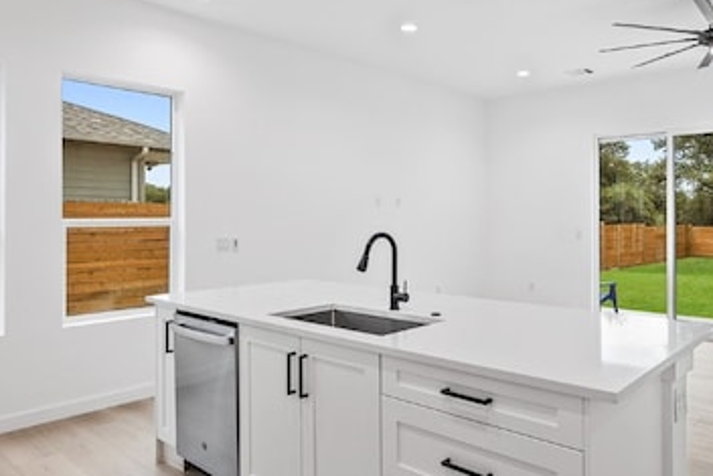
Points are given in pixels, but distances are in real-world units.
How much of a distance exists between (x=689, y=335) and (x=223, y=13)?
12.8 feet

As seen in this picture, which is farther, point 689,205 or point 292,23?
point 689,205

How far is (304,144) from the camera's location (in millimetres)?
5395

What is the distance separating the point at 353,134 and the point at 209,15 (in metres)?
1.82

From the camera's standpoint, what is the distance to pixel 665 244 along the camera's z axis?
19.8 feet

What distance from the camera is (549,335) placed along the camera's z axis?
2.03m

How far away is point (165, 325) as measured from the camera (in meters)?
3.08

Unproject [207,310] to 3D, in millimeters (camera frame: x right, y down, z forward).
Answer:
(-653, 323, 2765)

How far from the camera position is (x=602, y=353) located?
5.74 feet

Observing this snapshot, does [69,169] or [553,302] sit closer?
[69,169]

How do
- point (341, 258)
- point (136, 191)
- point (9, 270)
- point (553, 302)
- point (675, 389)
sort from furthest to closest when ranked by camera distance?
point (553, 302)
point (341, 258)
point (136, 191)
point (9, 270)
point (675, 389)

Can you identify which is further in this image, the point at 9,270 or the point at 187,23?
the point at 187,23

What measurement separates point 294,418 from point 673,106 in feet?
17.7

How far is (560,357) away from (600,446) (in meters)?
0.29

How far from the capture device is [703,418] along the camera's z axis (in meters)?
3.53

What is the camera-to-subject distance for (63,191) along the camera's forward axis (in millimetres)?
4081

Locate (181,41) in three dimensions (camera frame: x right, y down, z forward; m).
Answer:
(-1.30, -1.49, 4.55)

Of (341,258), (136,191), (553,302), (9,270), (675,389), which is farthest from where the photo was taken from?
(553,302)

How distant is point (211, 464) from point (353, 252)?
10.8 ft

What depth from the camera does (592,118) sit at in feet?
21.3

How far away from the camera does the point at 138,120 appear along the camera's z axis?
4.49m

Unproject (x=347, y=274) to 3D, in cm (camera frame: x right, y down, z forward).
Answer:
(-6, 35, 584)

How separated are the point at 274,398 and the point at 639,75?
5.47 m
